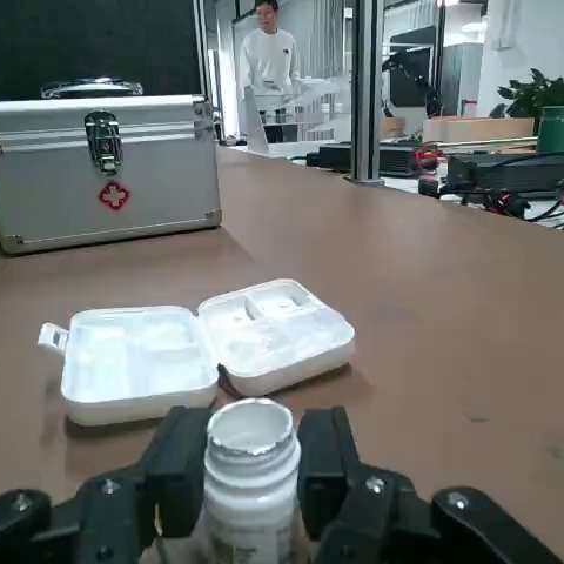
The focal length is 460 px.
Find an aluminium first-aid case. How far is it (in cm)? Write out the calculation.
Pixel: (96, 165)
Endpoints: (88, 99), (101, 241)
Size in pixels = sqrt((101 - 88)^2 + (241 - 99)^2) = 143 px
Real size ≈ 15.2 cm
Distance = focal length * real size / size in pixels = 460 * 15.2 / 143 = 48.9 cm
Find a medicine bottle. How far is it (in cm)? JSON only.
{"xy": [249, 476], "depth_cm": 12.3}
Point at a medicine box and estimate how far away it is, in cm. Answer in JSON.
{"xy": [202, 346], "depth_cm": 26.6}
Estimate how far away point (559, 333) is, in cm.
29.3
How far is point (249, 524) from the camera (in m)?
0.12
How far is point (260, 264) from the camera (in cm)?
44.1
